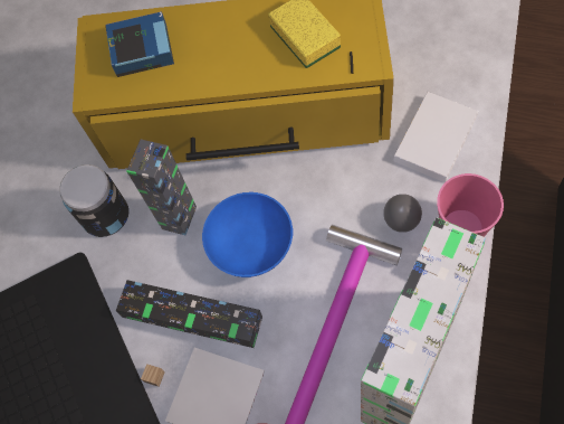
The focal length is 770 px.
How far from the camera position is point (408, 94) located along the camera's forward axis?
1243 mm

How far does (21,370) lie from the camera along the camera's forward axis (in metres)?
1.104

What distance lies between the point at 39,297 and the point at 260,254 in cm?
33.1

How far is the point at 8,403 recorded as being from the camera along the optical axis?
1.088m

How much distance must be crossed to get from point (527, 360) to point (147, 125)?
113.2 cm

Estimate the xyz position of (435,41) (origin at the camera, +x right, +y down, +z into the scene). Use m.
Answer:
(0.258, -0.287, 1.279)

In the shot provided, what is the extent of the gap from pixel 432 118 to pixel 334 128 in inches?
6.63

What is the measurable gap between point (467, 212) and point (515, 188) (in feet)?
2.906

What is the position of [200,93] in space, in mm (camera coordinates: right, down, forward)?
(-114, -166, 1074)

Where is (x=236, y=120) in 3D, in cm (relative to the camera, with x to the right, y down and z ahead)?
(-6.6, -13.2, 110.7)

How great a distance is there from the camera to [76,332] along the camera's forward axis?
3.674 feet

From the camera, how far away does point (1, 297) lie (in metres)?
1.153

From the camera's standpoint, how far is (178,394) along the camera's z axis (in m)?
1.077

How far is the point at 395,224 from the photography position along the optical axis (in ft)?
3.640

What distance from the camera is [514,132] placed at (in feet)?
6.667

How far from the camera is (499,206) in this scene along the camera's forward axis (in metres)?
1.056
